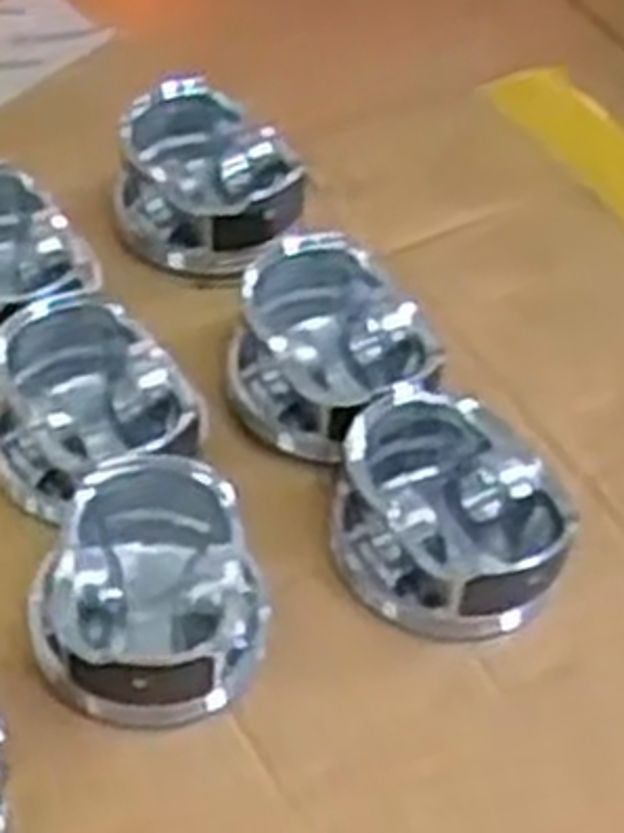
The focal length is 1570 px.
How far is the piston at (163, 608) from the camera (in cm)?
55.9
